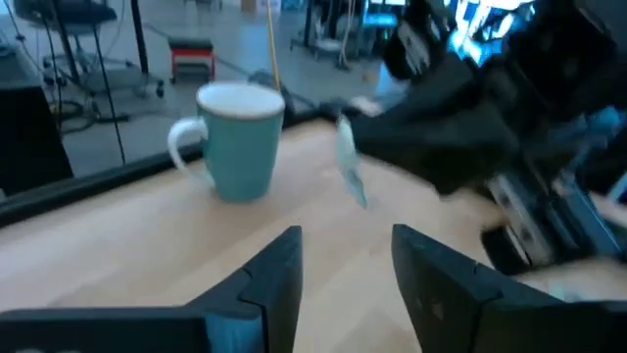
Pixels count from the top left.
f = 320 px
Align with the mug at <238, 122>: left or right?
left
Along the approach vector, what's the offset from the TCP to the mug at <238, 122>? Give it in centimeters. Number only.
21.4
